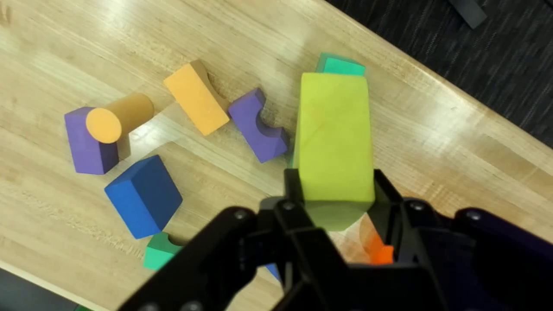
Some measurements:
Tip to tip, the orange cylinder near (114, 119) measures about 8 cm.
